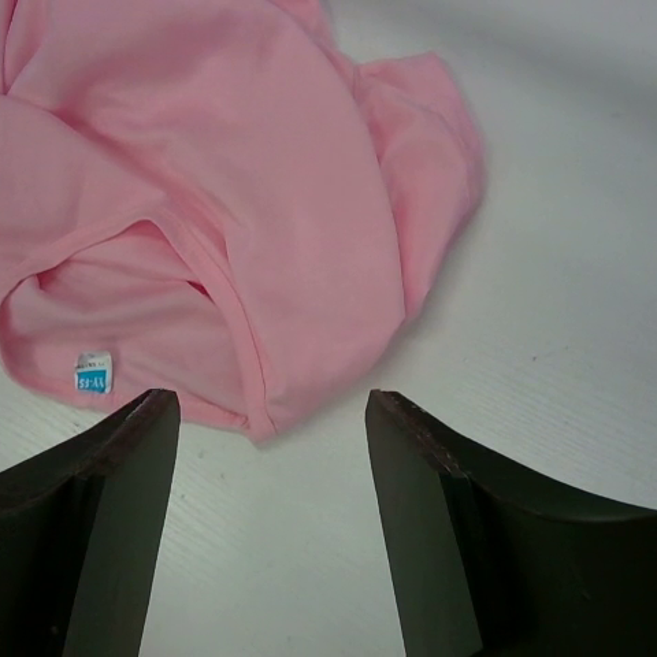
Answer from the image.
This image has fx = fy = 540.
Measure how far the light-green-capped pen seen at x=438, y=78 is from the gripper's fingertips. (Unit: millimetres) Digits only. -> no light-green-capped pen in view
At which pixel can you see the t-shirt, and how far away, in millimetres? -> x=249, y=179, 299 mm
